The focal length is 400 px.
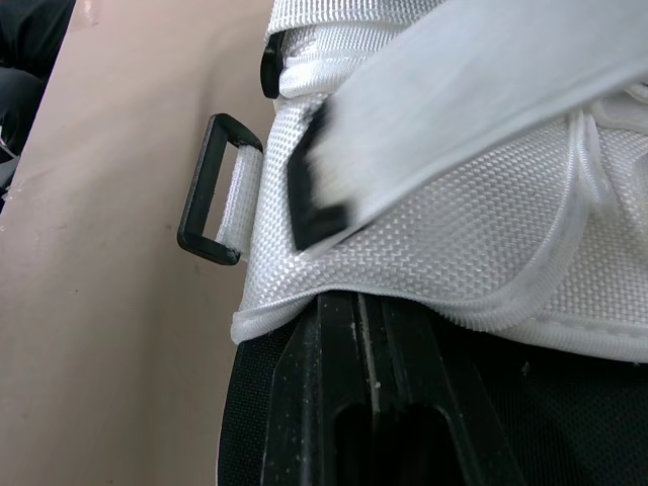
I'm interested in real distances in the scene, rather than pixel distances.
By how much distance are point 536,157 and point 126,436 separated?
0.425ft

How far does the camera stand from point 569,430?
78 mm

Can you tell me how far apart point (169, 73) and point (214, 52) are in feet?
0.094

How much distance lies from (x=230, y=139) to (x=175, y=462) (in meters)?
0.091

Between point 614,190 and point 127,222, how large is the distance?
0.549 ft

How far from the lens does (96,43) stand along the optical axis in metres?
0.273

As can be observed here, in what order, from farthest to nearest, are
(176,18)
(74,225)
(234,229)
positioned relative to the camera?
(176,18), (74,225), (234,229)

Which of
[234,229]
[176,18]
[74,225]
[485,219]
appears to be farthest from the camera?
[176,18]

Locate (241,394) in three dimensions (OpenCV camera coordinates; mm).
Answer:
(-19, 33, 88)

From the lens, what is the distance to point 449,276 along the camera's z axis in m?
0.067

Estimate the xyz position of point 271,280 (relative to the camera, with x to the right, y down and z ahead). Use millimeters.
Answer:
(-10, 6, 71)

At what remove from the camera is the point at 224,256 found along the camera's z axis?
0.107 metres

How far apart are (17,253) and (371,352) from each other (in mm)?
180

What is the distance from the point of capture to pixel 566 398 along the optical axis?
7.9 cm

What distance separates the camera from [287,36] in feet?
0.308

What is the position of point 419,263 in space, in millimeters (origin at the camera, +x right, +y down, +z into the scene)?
(16, 3, 66)

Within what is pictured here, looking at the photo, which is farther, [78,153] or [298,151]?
[78,153]

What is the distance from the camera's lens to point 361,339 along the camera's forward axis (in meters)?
0.062

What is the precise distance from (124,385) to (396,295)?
103 mm

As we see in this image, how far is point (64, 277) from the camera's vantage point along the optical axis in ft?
0.515

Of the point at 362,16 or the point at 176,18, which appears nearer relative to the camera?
the point at 362,16

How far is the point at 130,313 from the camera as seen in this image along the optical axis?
14.0cm

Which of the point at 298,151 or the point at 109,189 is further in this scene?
the point at 109,189
